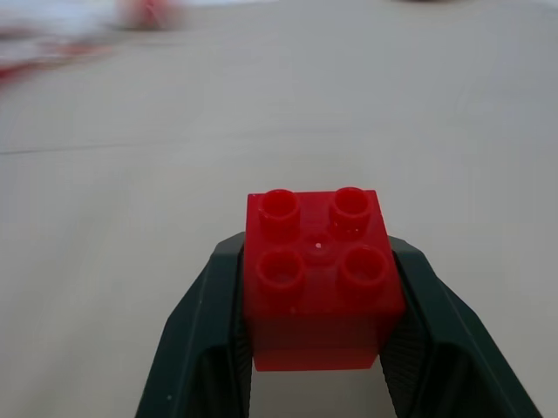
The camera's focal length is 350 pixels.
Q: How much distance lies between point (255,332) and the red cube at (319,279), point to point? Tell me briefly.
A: Roughly 1.6 centimetres.
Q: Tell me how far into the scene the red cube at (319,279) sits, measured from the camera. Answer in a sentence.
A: The red cube at (319,279) sits about 6.7 centimetres away.
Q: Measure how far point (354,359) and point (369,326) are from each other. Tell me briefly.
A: Just about 1.6 centimetres.
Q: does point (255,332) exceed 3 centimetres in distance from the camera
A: Yes
